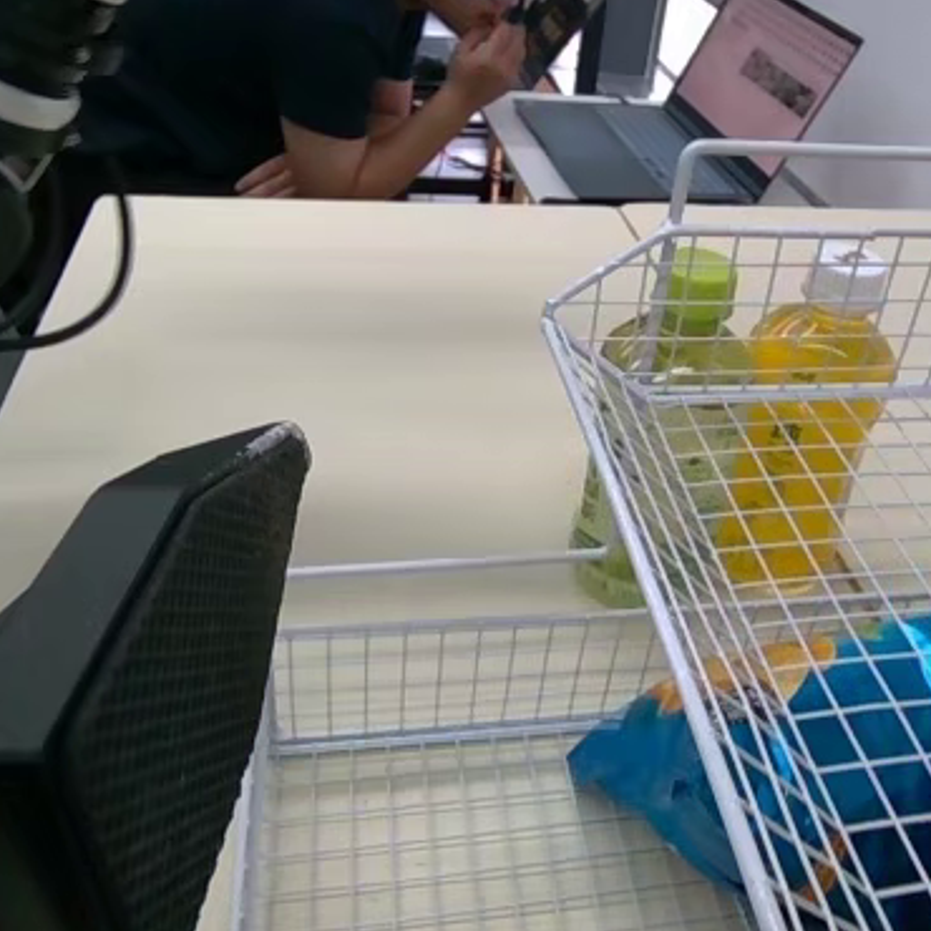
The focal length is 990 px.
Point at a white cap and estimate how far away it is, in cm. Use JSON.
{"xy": [849, 280], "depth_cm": 38.3}
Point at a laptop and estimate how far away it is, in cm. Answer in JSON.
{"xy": [771, 61], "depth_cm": 124.4}
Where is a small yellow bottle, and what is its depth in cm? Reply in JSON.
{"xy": [803, 444], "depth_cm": 38.8}
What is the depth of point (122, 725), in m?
0.061
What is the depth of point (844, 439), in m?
0.394
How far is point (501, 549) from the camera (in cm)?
44.4
